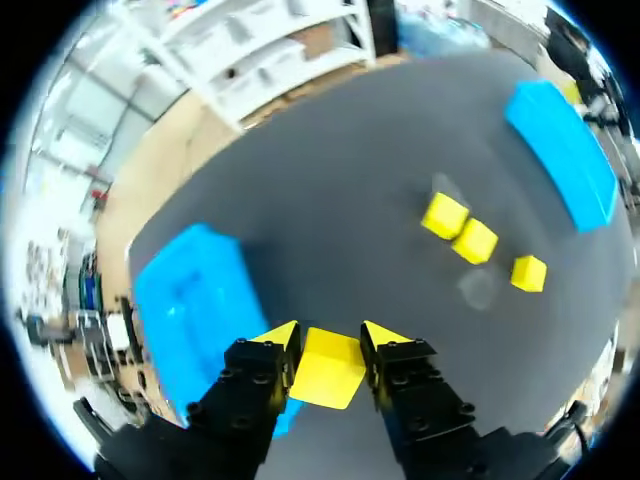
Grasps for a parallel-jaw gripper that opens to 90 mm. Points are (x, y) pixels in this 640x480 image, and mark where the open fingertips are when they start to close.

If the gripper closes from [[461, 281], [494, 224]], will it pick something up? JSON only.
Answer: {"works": true}

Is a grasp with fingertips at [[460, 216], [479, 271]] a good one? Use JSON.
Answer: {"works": false, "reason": "blocked"}

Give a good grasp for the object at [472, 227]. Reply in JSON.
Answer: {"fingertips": [[459, 280], [480, 212]]}

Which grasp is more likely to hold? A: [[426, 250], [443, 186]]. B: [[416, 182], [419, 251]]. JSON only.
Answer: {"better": "A", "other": "slips"}

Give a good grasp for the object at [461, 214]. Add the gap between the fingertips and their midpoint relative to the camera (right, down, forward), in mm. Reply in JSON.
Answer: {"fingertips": [[422, 245], [460, 196]], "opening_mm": 74, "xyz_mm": [119, -26, 197]}

